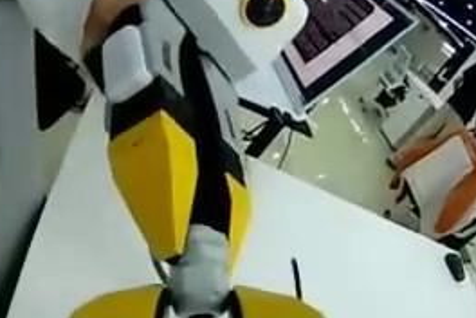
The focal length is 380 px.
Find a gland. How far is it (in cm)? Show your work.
Pixel: (201, 271)
Endpoints: (170, 271), (228, 271)
Span in the image = 228 − 170 = 58 px
True span ≈ 1.9 cm
Depth = focal length × true span ÷ span in the image = 380 × 1.9 ÷ 58 = 12.4 cm
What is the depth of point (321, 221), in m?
0.694
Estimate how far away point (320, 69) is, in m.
0.612
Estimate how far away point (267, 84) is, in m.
0.640
